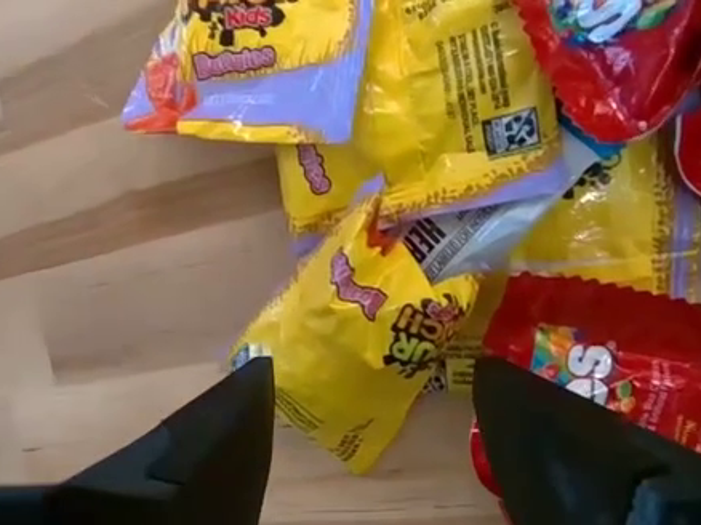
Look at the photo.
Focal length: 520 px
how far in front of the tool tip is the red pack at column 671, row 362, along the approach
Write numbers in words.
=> two centimetres
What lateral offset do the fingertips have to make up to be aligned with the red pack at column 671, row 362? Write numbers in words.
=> seven centimetres right
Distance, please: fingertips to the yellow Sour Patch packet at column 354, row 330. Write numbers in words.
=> two centimetres
